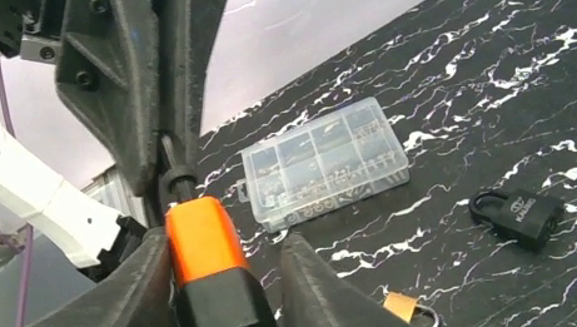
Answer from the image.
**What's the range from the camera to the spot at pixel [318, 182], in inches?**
It's 27.7 in away.

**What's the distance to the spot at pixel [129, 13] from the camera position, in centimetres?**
It's about 17.4 cm away.

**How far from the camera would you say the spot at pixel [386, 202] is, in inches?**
Its depth is about 26.9 in.

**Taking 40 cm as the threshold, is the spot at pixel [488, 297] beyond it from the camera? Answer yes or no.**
Yes.

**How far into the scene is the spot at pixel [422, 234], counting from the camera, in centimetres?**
It's 63.6 cm away.

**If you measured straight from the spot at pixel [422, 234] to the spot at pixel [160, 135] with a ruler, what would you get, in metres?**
That's roughly 0.510 m.

